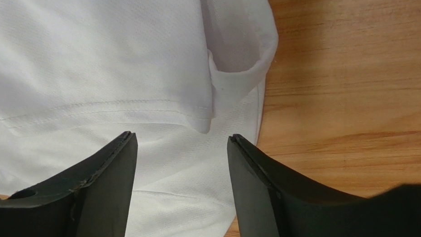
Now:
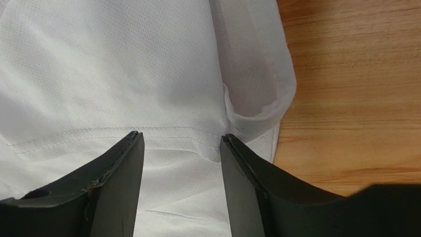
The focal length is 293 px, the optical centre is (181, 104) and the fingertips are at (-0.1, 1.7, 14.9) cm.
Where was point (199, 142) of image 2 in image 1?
[187, 115]
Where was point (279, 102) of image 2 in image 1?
[261, 58]
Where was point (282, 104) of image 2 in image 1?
[264, 58]
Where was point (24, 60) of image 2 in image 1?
[16, 32]
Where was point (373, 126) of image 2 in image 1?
[354, 89]
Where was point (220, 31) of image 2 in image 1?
out of view
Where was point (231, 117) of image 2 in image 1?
[215, 80]
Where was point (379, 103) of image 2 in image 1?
[358, 64]
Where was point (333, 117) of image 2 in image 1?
[316, 81]
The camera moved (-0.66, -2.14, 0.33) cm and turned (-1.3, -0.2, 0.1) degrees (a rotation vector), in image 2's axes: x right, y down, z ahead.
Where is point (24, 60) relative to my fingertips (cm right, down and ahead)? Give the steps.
Same point in image 1: (16, 32)
Lens distortion: small
Without the rotation = (16, 32) rotated by (1.3, 0.2, -0.1) degrees = (16, 25)
Shift in y = 25 - 60 = -35 px
Pixels from centre = 25 - 104 = -79 px
Depth = (focal length * move down - pixels from centre * move ahead) / shift = (293 * (-2.14) - (-79) * 0.33) / (-35) = (-627.02 - (-26.07)) / (-35) = -600.95 / (-35) = 17.2 cm
Right of the camera = (x - centre x) * depth / focal length = (24 - 181) * 17.2 / 293 = -9.2 cm
Down from the camera = (y - centre y) * depth / focal length = (60 - 104) * 17.2 / 293 = -2.6 cm
From the fingertips = (right, down, depth) - fingertips = (-9.2, -2.6, 17.2) - (-0.1, 1.7, 14.9) = (-9.1, -4.3, 2.3) cm
Between the fingers? no
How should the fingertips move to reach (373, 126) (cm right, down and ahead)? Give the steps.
Same point in image 1: (354, 89)
Lens distortion: small
Without the rotation = (354, 89) rotated by (1.3, 0.2, -0.1) degrees = (356, 82)
Shift in y = 82 - 126 = -44 px
Pixels from centre = 82 - 104 = -22 px
Depth = (focal length * move down - pixels from centre * move ahead) / shift = (293 * (-2.14) - (-22) * 0.33) / (-44) = (-627.02 - (-7.26)) / (-44) = -619.76 / (-44) = 14.1 cm
Right of the camera: about 9.4 cm
Down from the camera: about 1.1 cm
From the fingertips = (right, down, depth) - fingertips = (9.4, 1.1, 14.1) - (-0.1, 1.7, 14.9) = (9.5, -0.6, -0.8) cm
Between the fingers? no
